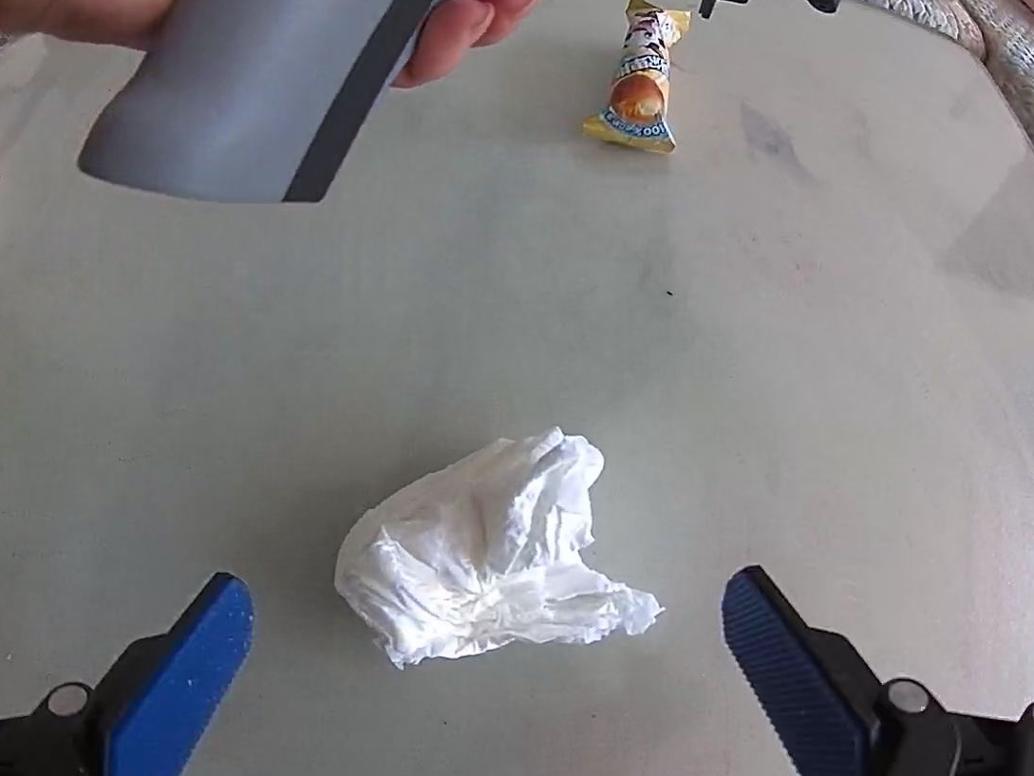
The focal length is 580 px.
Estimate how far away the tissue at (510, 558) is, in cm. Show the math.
Real span ~ 6.2 cm
Endpoints: (361, 617), (592, 527)
Apparent span = sqrt((592 - 361)**2 + (617 - 527)**2) = 248 px
Depth = focal length * real span / apparent span = 580 * 6.2 / 248 = 14.5 cm
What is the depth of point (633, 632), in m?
0.15
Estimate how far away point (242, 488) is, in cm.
18.1
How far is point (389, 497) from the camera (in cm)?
17.8
